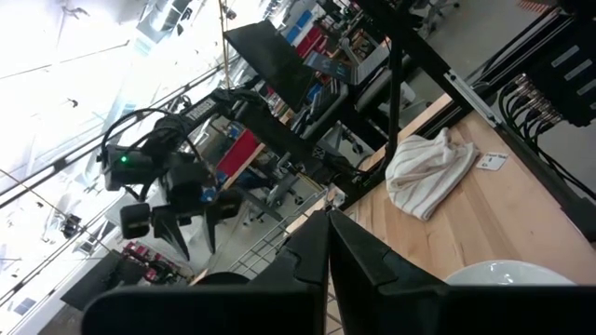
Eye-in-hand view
Operator: Looking at this photo, what's the depth of the spot at pixel [170, 51]? Roughly is fine.
Robot: Measured from the camera, the spot at pixel [170, 51] is 4.4 metres away.
Operator: Looking at this photo, what's the depth of the spot at pixel [21, 16]? Roughly is fine.
Robot: The camera's distance to the spot at pixel [21, 16] comes out to 2.6 metres.
Operator: Taking 6 metres as the threshold, is the spot at pixel [31, 265] beyond it from the camera? True or false?
Robot: False.
Operator: Is the gap between the camera and the spot at pixel [543, 110] smaller than 1.4 metres? True or false?
Robot: True.
Operator: How far is the spot at pixel [169, 126] from me, looking through this camera? Roughly is fine.
Robot: From the lens, the spot at pixel [169, 126] is about 0.5 metres away.
Operator: Distance from camera to the spot at pixel [304, 18]: does it exceed 9 metres? True or false?
Robot: False.
